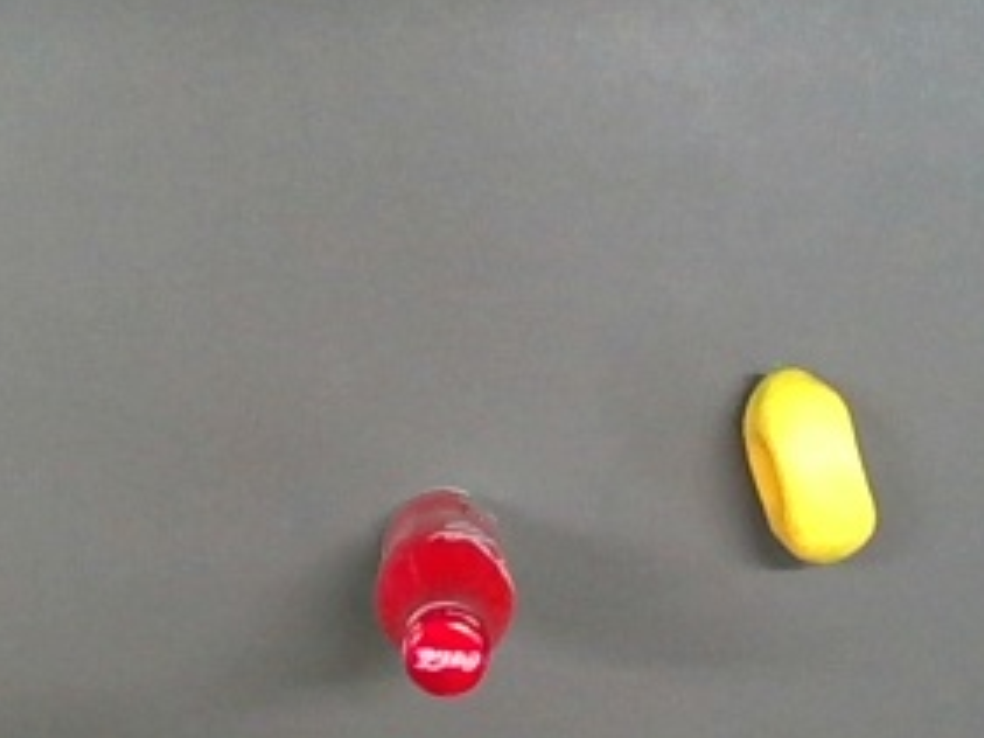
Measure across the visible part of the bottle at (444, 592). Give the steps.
Physical span ≈ 5.2 cm
Endpoints: (376, 592), (513, 592)
Span in pixels = 513 − 376 = 137 px
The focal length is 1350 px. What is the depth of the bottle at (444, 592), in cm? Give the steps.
Depth = focal length × physical span / span in pixels = 1350 × 5.2 / 137 = 51.2 cm
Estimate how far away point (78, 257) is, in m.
0.593
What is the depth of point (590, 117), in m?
0.590
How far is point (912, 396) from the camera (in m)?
0.615
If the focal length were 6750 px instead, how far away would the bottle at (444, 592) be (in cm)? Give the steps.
Depth = focal length × physical span / span in pixels = 6750 × 5.2 / 137 = 256.2 cm
